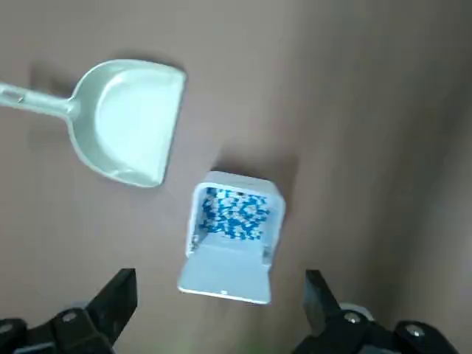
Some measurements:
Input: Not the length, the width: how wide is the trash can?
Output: about 151 millimeters
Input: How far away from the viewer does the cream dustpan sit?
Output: about 558 millimeters
